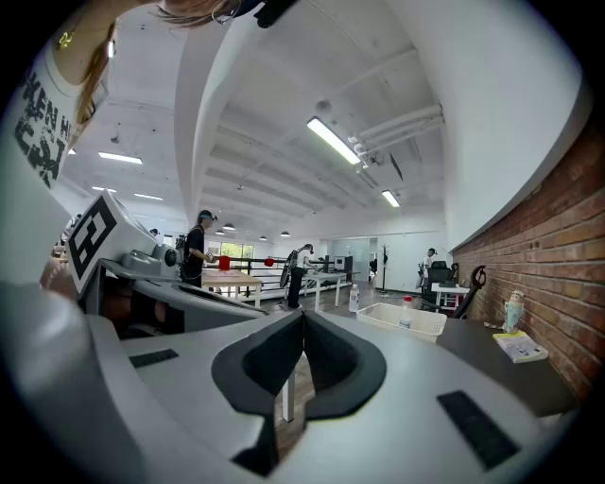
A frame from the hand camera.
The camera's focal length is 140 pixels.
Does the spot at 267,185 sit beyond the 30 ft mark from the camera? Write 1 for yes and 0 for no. 0
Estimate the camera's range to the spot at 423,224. ~13.1 ft
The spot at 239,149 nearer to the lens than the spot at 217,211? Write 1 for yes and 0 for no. 1
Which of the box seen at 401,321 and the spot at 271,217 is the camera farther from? the spot at 271,217
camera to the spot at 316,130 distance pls ~5.7 ft
